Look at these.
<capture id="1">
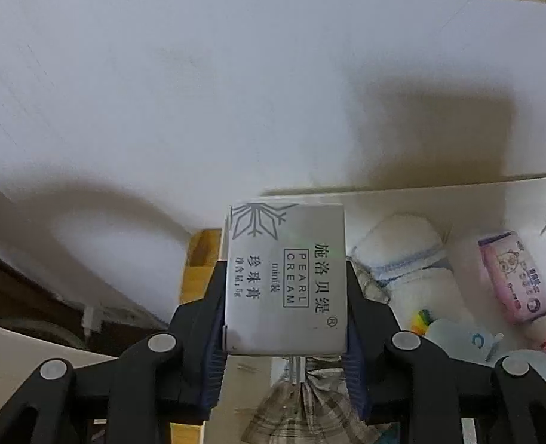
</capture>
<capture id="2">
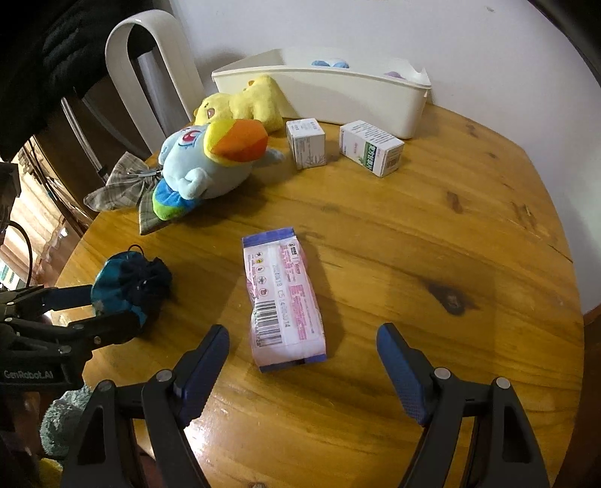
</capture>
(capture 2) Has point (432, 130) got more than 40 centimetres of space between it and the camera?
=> No.
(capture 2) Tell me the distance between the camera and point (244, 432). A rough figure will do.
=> ~11 centimetres.
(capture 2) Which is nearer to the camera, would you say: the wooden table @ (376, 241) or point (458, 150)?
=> The wooden table @ (376, 241).
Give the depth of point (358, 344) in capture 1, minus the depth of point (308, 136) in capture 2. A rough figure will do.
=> -10 centimetres.
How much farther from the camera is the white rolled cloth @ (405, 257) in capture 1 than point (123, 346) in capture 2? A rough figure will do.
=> 10 centimetres.
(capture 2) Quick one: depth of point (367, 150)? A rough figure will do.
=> ~19 centimetres.
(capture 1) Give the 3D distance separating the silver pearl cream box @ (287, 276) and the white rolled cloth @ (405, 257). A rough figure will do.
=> ~17 centimetres.
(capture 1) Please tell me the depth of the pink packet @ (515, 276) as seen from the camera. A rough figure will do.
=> ~25 centimetres.
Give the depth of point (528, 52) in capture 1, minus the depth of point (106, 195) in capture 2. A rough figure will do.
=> -3 centimetres.
